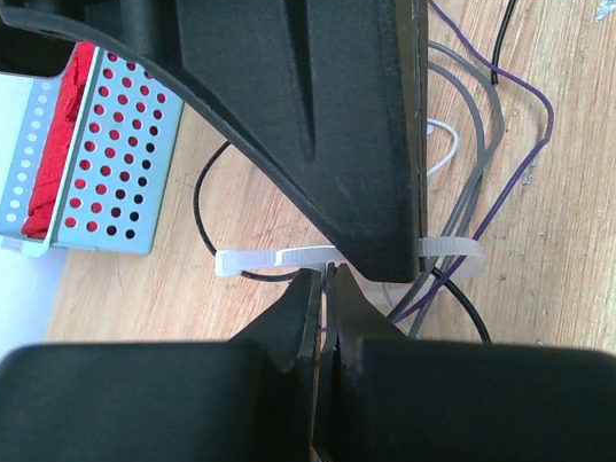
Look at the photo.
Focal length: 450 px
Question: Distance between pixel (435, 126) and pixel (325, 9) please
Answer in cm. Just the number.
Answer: 12.9

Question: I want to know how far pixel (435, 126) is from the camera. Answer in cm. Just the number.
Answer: 21.1

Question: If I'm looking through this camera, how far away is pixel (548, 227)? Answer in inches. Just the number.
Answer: 6.5

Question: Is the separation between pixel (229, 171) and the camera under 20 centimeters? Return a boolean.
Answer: False

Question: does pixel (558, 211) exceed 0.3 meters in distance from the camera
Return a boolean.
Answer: False

